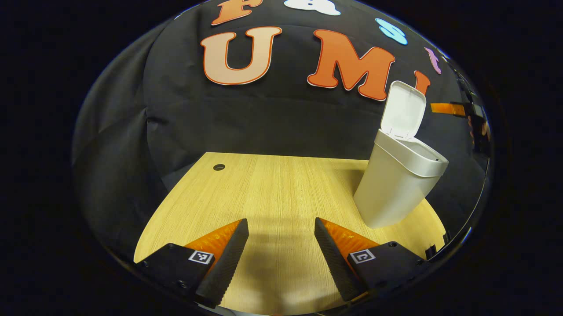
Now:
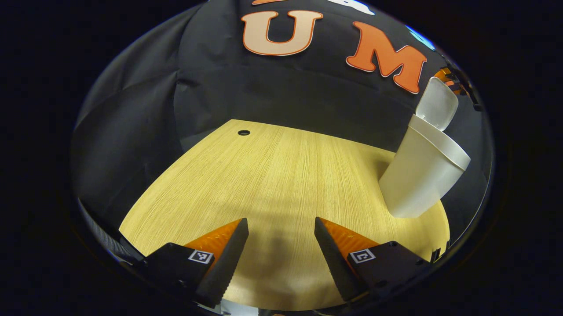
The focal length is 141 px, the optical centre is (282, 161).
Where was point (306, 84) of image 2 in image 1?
[270, 111]
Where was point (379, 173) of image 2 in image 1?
[353, 188]
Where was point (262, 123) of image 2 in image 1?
[235, 153]
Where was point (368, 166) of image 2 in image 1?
[342, 183]
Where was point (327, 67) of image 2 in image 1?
[289, 90]
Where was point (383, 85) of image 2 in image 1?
[348, 99]
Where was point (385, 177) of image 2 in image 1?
[358, 193]
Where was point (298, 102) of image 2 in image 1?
[266, 129]
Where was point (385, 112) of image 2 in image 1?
[352, 125]
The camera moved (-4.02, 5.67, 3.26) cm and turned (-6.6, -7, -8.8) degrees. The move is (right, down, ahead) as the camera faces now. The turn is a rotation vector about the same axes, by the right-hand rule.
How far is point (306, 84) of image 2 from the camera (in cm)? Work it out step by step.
Same point in image 1: (270, 111)
Lens distortion: too large to triangulate
Depth ≈ 49.3 cm
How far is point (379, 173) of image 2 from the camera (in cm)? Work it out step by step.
Same point in image 1: (353, 188)
Lens distortion: too large to triangulate
Depth ≈ 42.3 cm
